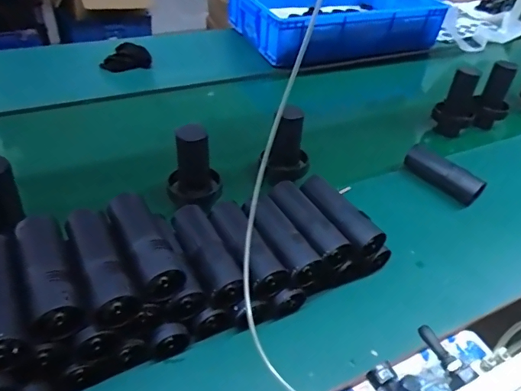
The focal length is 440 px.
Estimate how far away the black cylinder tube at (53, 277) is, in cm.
51.3
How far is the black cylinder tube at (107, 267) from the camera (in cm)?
54.3
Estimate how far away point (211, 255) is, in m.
0.603
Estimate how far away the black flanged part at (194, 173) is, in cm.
75.5
